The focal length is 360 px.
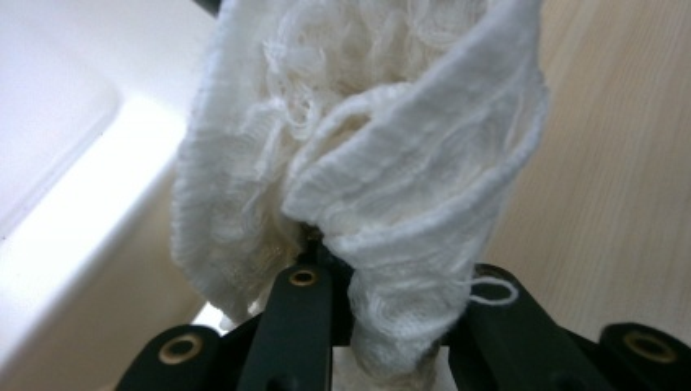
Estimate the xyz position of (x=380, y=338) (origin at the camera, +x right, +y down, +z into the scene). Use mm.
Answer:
(7, 29, 71)

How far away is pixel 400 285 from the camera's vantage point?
0.219 feet

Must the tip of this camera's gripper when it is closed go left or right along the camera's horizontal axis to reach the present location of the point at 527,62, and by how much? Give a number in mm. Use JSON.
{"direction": "right", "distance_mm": 18}

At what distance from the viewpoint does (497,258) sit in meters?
0.182

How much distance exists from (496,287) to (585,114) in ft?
0.618

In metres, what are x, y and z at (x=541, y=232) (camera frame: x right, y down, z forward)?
(0.102, 0.019, 0.184)

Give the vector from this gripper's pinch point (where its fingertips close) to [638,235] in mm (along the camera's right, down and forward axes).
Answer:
(136, 12, 61)

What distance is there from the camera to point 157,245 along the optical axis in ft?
0.738

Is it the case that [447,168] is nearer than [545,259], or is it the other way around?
[447,168]

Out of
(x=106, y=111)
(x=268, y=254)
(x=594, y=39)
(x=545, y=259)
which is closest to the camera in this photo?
(x=268, y=254)

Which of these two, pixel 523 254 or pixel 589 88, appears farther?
pixel 589 88

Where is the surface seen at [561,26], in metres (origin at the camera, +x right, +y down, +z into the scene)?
(0.148, -0.116, 0.241)

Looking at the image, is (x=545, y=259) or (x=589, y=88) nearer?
(x=545, y=259)

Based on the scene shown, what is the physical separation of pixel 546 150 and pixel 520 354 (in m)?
0.181

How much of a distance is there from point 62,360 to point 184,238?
192mm

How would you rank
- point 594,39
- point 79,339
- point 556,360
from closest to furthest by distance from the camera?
point 556,360 → point 79,339 → point 594,39

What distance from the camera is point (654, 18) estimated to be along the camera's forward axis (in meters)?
0.230

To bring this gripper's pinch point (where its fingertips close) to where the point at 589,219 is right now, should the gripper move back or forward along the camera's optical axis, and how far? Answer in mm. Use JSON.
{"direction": "forward", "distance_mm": 69}

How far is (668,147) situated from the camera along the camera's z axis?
191mm

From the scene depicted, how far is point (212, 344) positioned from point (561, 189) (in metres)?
0.194

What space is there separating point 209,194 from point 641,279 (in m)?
0.195

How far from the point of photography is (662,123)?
0.198 meters

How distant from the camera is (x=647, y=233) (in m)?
0.174

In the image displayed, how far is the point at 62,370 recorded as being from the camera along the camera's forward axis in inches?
7.72

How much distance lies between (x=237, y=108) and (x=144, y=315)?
185mm

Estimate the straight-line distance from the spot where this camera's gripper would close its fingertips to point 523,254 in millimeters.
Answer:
108

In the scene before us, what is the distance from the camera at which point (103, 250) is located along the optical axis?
0.230 m
